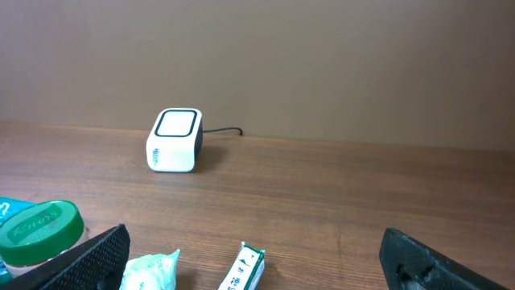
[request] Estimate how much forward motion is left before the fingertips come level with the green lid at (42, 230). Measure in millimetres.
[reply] About 112 mm, forward only.
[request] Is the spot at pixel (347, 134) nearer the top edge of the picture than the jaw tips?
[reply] Yes.
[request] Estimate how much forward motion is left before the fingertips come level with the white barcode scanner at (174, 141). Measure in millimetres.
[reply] About 364 mm, forward only.
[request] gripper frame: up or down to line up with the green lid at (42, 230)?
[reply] In the gripper frame, the vertical direction toward the green lid at (42, 230) is down.
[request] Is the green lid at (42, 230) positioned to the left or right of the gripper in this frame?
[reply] Left, judging by the image.
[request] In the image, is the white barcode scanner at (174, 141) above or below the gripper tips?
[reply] In the image, the white barcode scanner at (174, 141) is above the gripper tips.
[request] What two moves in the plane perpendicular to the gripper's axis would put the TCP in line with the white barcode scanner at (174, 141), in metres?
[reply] The gripper should go 0.151 m left and 0.123 m down.
